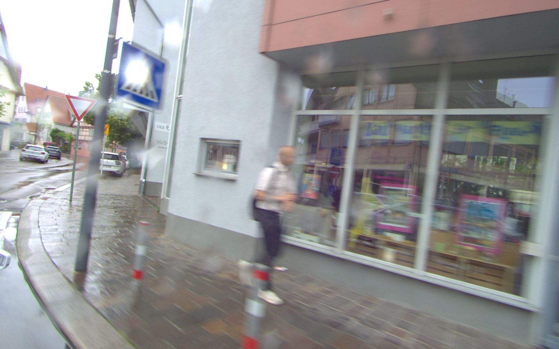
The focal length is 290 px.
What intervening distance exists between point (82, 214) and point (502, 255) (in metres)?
8.60

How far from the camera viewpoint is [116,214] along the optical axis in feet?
25.6

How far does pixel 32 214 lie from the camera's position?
668 centimetres

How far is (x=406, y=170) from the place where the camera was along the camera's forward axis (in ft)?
36.6

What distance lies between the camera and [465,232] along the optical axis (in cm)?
388

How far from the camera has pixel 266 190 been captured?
3.46m

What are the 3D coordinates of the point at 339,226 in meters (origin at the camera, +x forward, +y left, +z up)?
(5.02, -1.03, -0.75)

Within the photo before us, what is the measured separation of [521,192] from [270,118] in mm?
3523

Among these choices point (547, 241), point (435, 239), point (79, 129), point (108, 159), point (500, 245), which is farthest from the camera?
point (79, 129)

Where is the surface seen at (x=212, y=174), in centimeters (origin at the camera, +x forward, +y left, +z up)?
(553, 131, 14)

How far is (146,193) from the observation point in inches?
481

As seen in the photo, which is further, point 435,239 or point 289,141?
point 289,141

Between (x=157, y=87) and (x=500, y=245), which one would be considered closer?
(x=500, y=245)

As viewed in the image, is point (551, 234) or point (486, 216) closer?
point (551, 234)

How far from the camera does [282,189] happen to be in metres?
3.58

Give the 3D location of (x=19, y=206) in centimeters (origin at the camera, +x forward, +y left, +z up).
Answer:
(762, 693, -61)

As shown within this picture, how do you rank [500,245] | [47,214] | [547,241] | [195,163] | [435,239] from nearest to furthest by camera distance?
[547,241], [500,245], [435,239], [195,163], [47,214]

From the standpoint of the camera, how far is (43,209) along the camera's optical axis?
7901 mm

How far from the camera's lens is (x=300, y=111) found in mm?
5033

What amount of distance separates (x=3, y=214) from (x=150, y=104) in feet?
16.9

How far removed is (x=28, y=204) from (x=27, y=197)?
1.54 metres

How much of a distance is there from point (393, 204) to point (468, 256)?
1.16 m

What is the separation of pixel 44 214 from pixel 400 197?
7768mm
